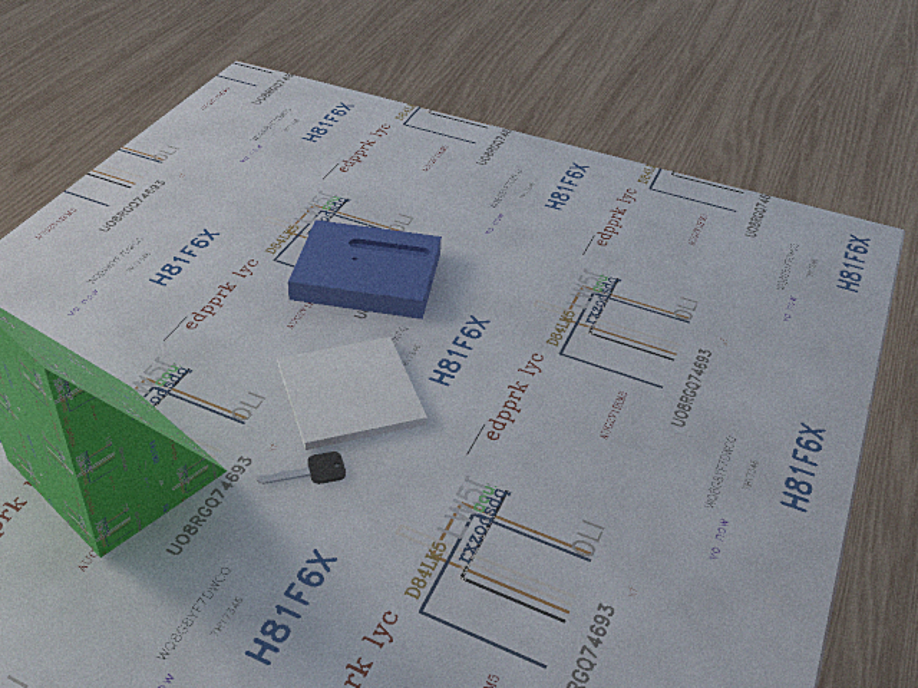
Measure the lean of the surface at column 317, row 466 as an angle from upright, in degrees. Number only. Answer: 89
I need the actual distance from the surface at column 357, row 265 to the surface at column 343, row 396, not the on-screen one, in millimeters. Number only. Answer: 124
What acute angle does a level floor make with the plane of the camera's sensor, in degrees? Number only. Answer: 48
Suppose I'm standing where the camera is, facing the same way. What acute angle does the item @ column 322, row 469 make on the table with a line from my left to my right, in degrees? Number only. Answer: 17
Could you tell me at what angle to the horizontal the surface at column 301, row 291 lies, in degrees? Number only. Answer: 89
